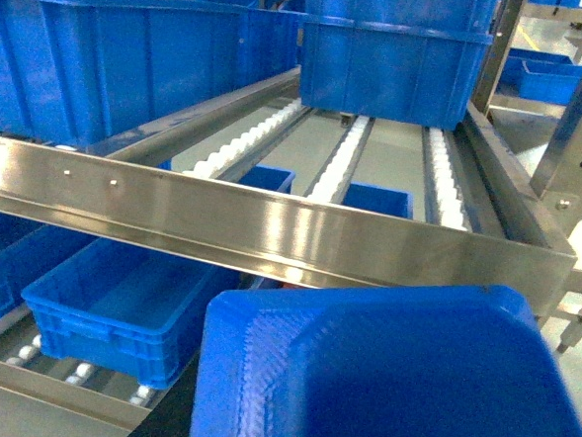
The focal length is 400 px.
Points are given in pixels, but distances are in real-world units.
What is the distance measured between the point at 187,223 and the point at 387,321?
0.37 m

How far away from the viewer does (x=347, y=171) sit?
0.53 metres

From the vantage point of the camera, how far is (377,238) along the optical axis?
0.37 metres

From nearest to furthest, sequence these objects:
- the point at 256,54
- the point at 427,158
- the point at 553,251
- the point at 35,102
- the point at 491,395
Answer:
the point at 491,395 → the point at 553,251 → the point at 35,102 → the point at 427,158 → the point at 256,54

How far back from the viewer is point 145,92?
55.5cm

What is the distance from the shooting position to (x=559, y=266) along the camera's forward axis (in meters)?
0.33

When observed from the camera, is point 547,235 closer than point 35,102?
Yes

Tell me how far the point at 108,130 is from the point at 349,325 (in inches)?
19.90

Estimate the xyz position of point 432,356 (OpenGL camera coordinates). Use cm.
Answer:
(2.4, -2.3, -6.6)

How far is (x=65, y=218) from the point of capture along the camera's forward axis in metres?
0.47

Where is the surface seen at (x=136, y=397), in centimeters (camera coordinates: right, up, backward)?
(-30.6, -35.7, -78.4)

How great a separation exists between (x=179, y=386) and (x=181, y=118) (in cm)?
54.0

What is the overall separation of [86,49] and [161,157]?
14.1 centimetres

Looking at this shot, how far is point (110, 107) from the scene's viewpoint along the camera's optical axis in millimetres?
490

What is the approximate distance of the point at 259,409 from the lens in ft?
0.20

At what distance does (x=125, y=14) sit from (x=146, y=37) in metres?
0.05

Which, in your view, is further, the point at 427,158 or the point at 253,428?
the point at 427,158

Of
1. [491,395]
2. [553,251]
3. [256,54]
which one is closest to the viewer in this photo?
[491,395]

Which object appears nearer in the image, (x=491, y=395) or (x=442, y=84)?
(x=491, y=395)

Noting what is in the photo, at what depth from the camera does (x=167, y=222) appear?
0.43 metres

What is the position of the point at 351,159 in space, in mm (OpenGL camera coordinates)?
(88, 85, -581)

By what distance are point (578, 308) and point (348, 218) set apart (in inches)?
50.27

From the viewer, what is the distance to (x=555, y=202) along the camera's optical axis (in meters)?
0.43
